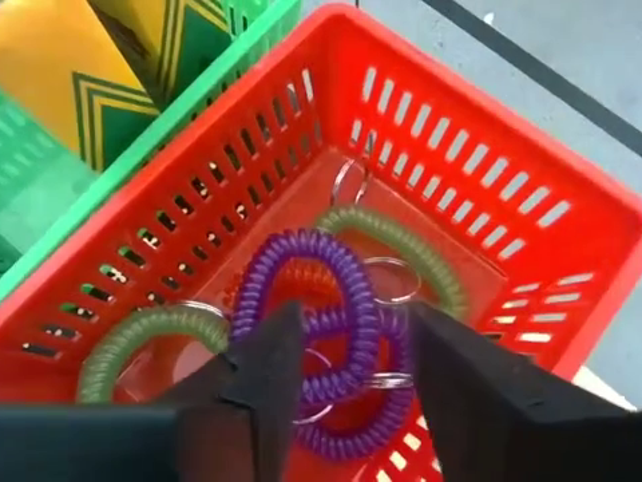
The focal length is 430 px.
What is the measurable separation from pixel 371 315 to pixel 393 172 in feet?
0.214

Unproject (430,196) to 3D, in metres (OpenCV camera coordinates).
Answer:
(0.040, -0.016, 0.158)

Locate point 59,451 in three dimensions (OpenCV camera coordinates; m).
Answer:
(-0.021, 0.017, 0.034)

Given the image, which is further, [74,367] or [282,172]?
[282,172]

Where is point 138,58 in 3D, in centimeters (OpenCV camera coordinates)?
(-5.1, -5.1, 12.0)

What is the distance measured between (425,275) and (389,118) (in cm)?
5.4

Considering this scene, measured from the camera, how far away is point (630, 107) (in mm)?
1299

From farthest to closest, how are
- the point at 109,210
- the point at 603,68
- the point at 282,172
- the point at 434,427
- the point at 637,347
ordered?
the point at 603,68 → the point at 637,347 → the point at 282,172 → the point at 109,210 → the point at 434,427

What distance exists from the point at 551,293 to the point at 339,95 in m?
0.093

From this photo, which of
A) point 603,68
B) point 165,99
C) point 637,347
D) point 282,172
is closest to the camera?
point 165,99

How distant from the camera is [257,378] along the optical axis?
6.5cm

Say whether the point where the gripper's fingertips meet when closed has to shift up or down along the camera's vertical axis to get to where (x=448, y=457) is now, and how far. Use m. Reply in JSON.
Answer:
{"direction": "down", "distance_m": 0.021}

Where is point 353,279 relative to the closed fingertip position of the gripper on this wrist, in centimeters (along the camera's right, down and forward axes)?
(-0.1, -0.8, 1.3)

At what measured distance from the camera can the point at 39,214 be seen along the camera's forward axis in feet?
0.551

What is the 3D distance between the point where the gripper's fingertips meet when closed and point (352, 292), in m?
0.013

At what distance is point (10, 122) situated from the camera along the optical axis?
178 mm

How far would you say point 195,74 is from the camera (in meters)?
0.134

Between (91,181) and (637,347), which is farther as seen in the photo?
(637,347)

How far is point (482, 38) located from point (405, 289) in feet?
4.828

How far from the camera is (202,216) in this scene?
0.137 m

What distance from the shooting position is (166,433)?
3.4 cm

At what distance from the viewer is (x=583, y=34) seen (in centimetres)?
138.2

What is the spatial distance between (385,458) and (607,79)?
1.584 meters

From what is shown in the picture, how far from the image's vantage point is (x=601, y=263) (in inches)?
4.42

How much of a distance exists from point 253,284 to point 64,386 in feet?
0.207

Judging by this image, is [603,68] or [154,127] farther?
[603,68]

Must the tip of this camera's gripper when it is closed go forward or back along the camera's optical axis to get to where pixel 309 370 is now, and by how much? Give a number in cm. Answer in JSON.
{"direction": "forward", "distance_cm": 2.9}
